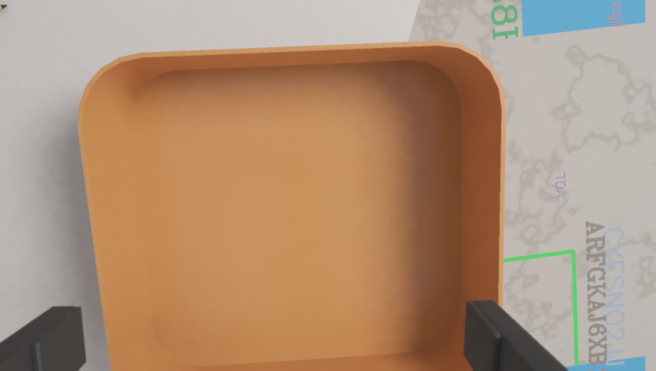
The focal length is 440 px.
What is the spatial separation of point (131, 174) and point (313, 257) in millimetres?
117

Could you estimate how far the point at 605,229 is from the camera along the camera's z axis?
281 millimetres

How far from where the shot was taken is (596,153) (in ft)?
0.894

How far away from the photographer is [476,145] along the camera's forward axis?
0.786 ft

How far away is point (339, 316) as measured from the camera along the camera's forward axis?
0.910 ft

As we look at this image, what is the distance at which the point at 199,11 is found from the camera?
24.8 centimetres

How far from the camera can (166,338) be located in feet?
0.899

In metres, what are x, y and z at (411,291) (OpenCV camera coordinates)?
(0.052, 0.067, 0.277)

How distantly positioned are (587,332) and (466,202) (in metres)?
0.129

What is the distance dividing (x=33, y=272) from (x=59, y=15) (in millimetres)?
152

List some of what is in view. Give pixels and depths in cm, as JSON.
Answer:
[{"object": "bin", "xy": [295, 205], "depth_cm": 26.5}]

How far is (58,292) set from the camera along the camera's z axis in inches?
10.61

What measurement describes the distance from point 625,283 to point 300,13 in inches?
10.54

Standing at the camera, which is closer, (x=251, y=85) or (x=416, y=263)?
(x=251, y=85)

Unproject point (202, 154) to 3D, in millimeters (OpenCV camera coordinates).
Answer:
(-74, -18, 257)

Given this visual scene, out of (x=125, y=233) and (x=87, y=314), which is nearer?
(x=125, y=233)

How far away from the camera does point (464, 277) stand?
0.271m
